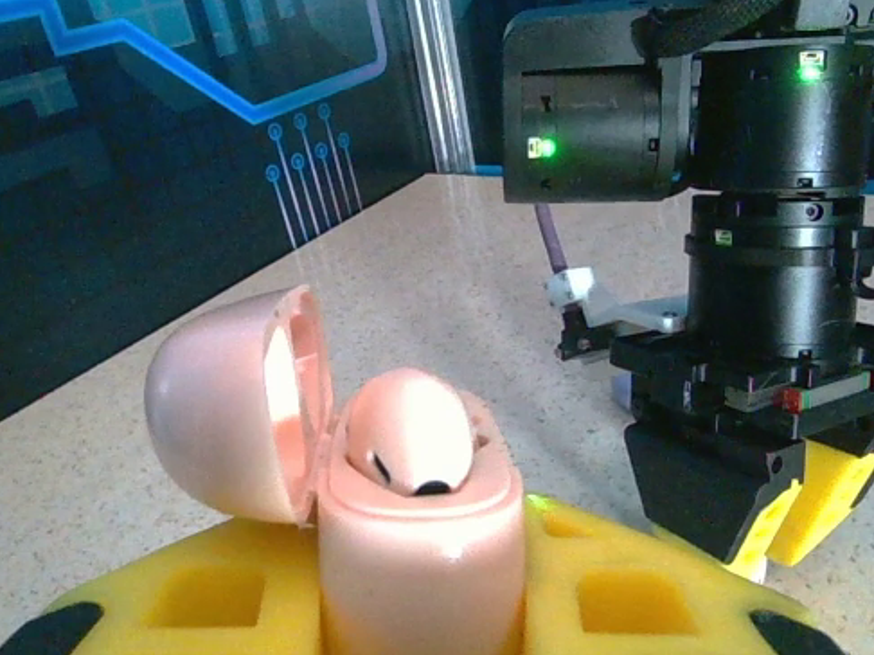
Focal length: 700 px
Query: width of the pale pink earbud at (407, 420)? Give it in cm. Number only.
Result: 1.2
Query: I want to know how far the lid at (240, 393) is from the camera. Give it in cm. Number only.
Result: 6.2
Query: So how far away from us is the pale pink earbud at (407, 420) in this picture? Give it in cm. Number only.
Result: 6.4
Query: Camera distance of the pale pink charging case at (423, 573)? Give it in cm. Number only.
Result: 5.8
